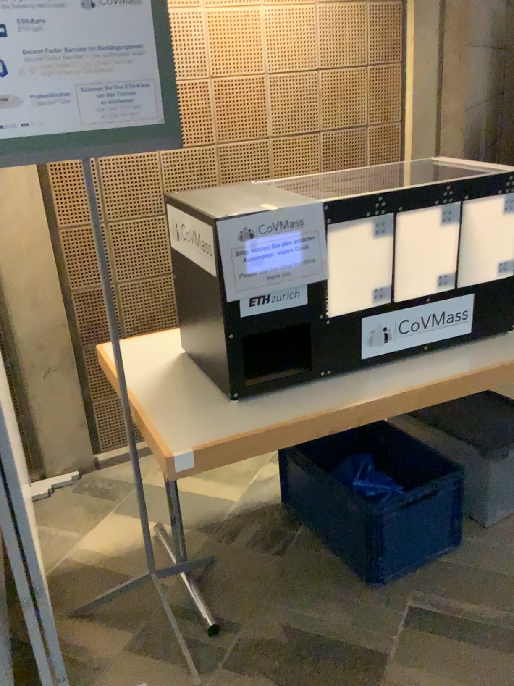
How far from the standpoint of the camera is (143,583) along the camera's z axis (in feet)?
7.14

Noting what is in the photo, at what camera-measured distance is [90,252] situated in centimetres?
272

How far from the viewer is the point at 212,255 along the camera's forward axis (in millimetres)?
1730

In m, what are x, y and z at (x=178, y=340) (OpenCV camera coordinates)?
(-0.27, -0.01, 2.27)

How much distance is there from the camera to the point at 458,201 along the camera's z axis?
1948mm

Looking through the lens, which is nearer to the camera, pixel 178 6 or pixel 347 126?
pixel 178 6

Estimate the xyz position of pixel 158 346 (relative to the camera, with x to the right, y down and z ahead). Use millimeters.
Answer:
(-333, 13, 2288)

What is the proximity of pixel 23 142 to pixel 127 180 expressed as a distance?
1.18 metres

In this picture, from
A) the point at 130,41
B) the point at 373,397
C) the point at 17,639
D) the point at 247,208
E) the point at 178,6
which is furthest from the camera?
the point at 178,6

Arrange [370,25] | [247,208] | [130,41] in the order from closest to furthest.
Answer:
[130,41]
[247,208]
[370,25]

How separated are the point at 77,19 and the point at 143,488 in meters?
1.64

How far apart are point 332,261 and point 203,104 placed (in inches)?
49.6

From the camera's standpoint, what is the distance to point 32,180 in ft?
8.20

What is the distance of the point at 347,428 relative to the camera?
191 cm

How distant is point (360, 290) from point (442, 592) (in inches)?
40.5

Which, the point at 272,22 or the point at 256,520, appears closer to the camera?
the point at 256,520

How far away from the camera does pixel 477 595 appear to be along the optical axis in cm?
212

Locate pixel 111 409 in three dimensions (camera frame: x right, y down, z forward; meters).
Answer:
(-0.66, 0.30, 3.04)

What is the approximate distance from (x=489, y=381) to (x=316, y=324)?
59 cm

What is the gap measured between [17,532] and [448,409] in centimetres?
161

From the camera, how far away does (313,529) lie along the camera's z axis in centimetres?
243

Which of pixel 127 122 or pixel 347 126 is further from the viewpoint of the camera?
pixel 347 126

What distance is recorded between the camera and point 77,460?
2.99 m
